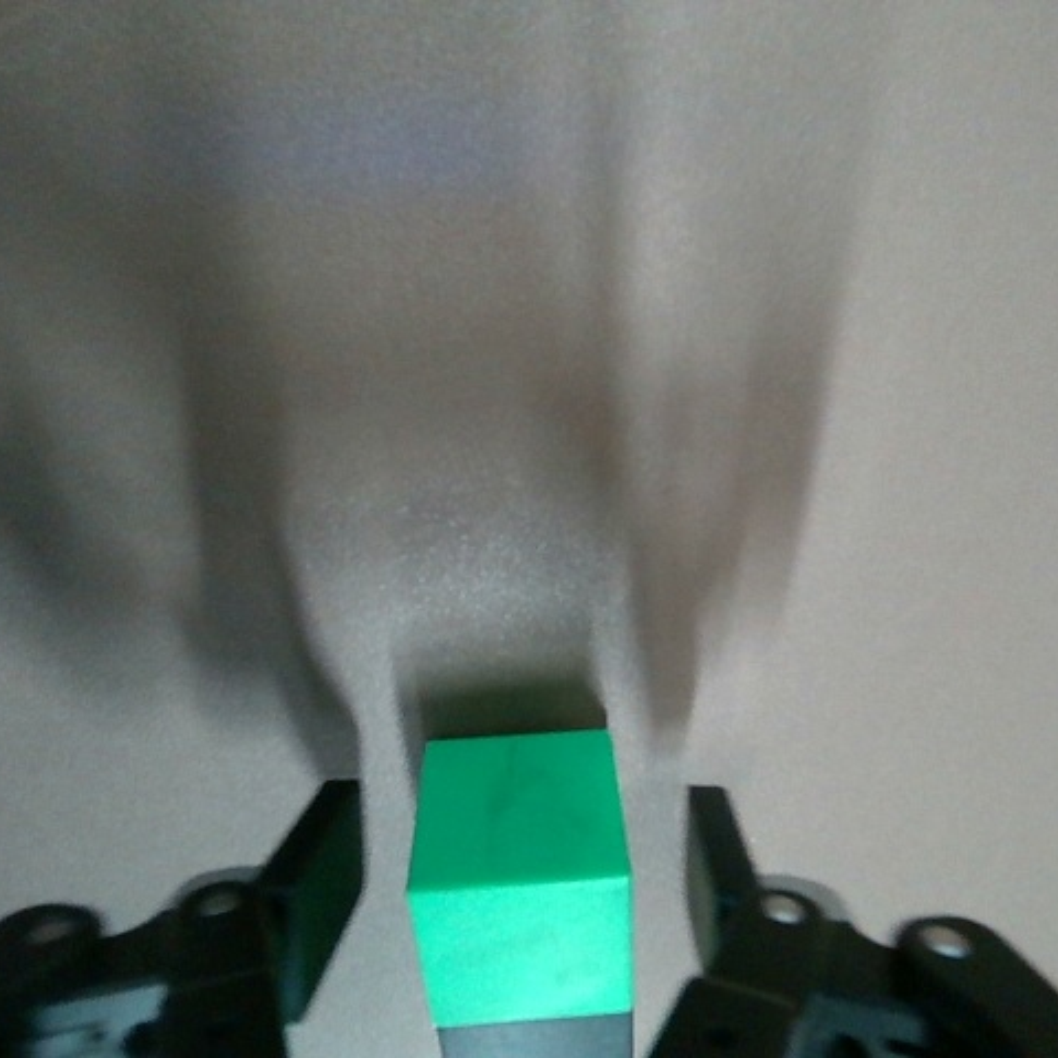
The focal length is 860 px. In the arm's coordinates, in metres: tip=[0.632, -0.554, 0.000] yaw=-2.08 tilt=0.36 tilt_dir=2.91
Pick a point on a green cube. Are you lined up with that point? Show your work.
Green cube: pixel (516, 871)
Going straight down, the gripper lands at: (523, 861)
Error right in the picture ≈ -0.001 m
Error up in the picture ≈ 0.022 m
Picture right, in the arm's axes = (cos(yaw), sin(yaw)) = (cos(-2.08), sin(-2.08)) = (-0.487, -0.873)
Picture up, in the arm's axes = (-sin(yaw), cos(yaw)) = (0.873, -0.487)
Move = error right × picture right + error up × picture up = -0.001 × (-0.487, -0.873) + 0.022 × (0.873, -0.487) = (0.020, -0.010) m
New position = tip + move = (0.632, -0.554) + (0.020, -0.010) = (0.652, -0.564) m
Length of the move = √(0.020² + (-0.010)²) = 0.022 m
Lined up (within 0.02 m)? 0.022 ≥ 0.02, so no
